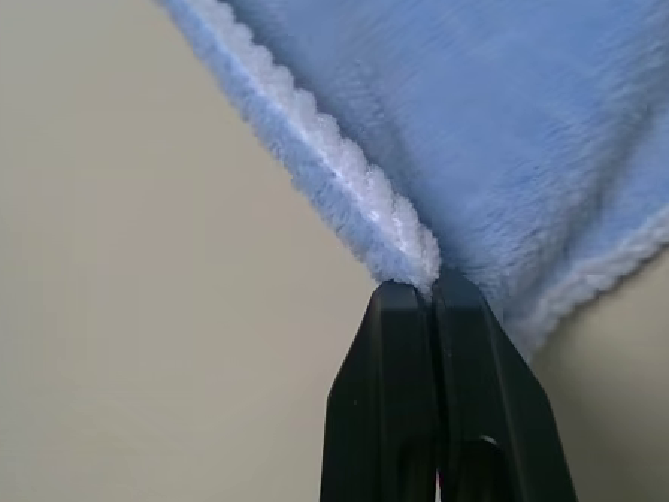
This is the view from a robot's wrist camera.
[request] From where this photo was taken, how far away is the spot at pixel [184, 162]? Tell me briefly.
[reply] The spot at pixel [184, 162] sits about 20.2 cm away.
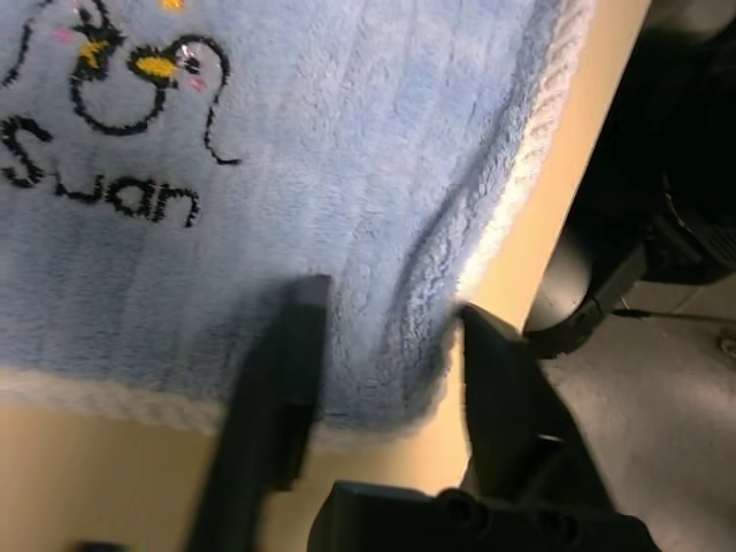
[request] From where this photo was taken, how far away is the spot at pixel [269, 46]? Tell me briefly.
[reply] The spot at pixel [269, 46] sits about 11.2 cm away.
